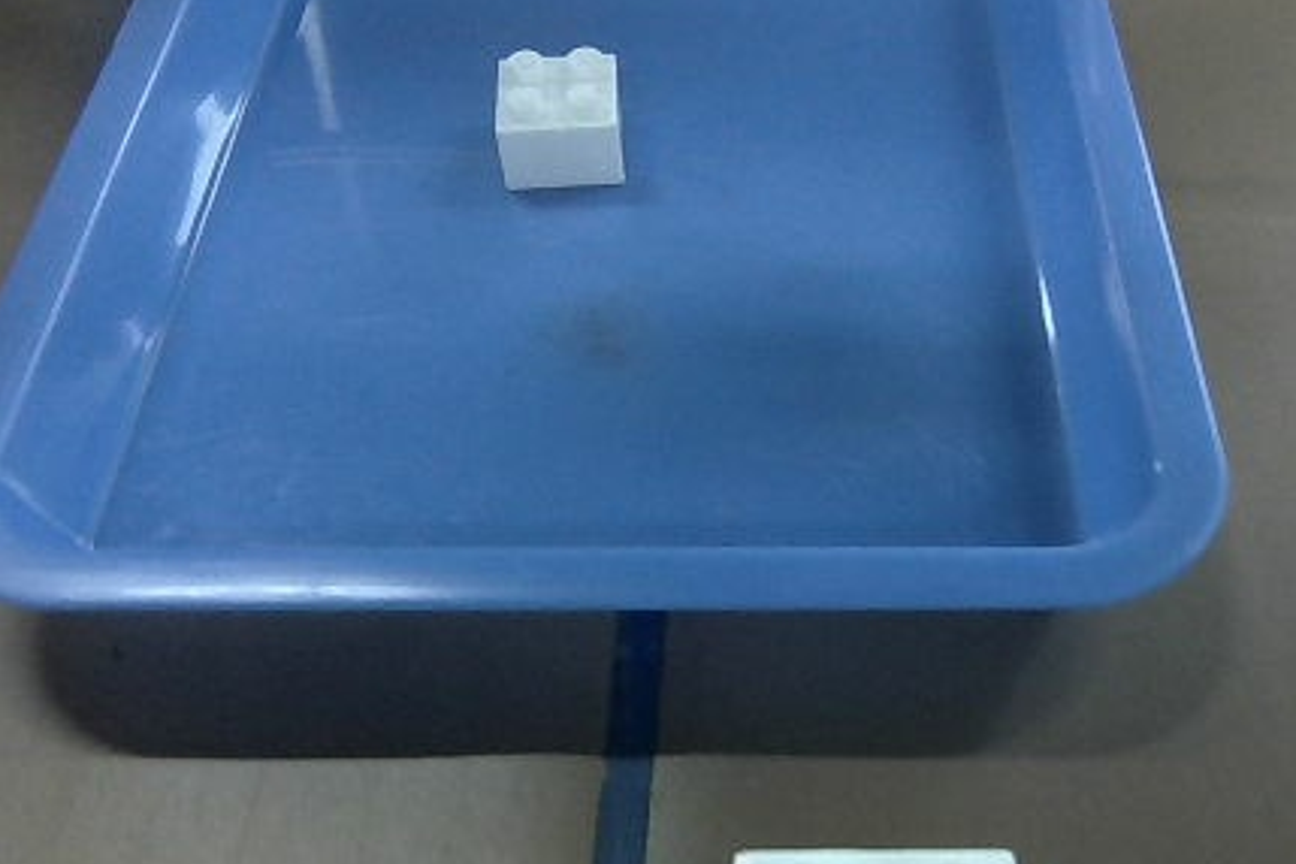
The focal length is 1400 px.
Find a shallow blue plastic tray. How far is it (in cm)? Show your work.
Pixel: (862, 354)
Edge pixels: (40, 216), (1158, 216)
Size in the image = 1158 - 40 = 1118 px
Physical size ≈ 26.2 cm
Depth = focal length × physical size / size in the image = 1400 × 26.2 / 1118 = 32.8 cm
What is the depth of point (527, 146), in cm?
36.8
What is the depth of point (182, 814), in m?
0.271
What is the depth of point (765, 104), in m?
0.404
